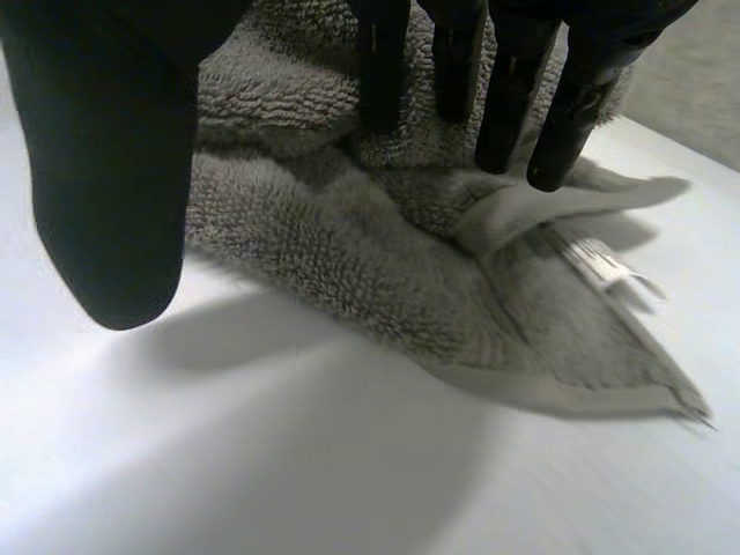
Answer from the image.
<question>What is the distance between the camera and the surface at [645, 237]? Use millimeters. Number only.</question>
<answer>353</answer>
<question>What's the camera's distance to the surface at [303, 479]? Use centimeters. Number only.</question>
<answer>17.9</answer>
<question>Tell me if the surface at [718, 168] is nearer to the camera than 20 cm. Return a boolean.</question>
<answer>False</answer>
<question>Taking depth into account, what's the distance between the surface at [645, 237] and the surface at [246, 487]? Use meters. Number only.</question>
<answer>0.338</answer>
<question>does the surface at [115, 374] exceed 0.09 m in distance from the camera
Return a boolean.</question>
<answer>True</answer>
